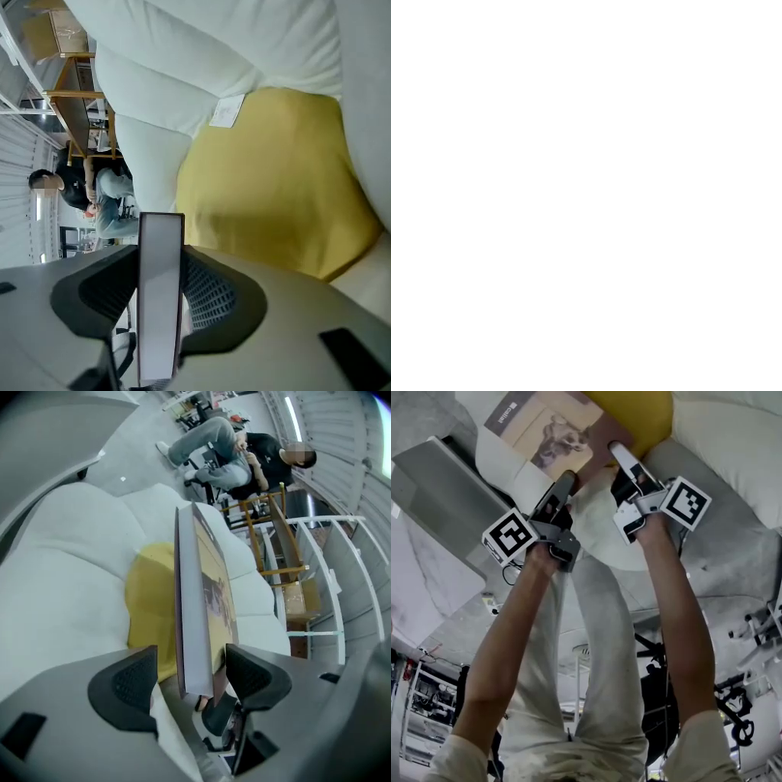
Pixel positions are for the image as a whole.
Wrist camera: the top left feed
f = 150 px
1. Estimate the camera's range to the spot at pixel x=55, y=253.
[a] 3310 mm
[b] 4993 mm
a
2. How far back from the lens is the yellow cushion at pixel x=279, y=181?
[a] 160 mm
[b] 102 mm
a
3. the spot at pixel x=193, y=103 further from lens than the spot at pixel x=121, y=110
[a] No
[b] Yes
a
4. Would you say the spot at pixel x=122, y=41 sits under 60 mm away from the camera?
[a] Yes
[b] No
b
5. If I'm looking through this camera, how far away is the spot at pixel x=134, y=93?
[a] 1305 mm
[b] 271 mm
[c] 595 mm
b
6. 500 mm — is the spot at pixel x=99, y=211 closer than that to the camera?
[a] Yes
[b] No
b
